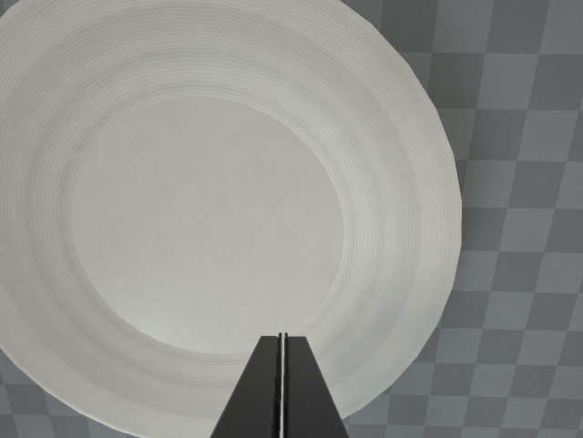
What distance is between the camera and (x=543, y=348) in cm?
22.2

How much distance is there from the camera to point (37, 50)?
159mm

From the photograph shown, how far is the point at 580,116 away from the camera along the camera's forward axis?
18.0cm

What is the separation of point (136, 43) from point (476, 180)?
0.585 ft

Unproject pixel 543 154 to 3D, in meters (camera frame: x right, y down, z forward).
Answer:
(0.129, -0.033, 0.186)

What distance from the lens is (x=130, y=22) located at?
0.517ft

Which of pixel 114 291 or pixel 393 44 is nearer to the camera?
pixel 393 44

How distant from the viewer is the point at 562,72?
0.572 feet

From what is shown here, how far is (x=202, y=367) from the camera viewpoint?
22.3 cm

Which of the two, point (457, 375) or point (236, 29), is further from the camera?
point (457, 375)

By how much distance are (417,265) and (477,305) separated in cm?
5.8

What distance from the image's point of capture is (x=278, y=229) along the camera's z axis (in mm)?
197

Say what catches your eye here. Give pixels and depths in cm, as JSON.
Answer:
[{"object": "plate", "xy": [214, 203], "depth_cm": 19.3}]

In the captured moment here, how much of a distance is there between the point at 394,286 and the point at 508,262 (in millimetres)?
69

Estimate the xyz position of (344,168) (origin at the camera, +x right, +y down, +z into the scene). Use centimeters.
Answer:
(2.7, -2.5, 18.4)

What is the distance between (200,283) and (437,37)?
17.5cm

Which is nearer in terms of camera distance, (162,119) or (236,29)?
(236,29)

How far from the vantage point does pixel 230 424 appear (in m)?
0.070
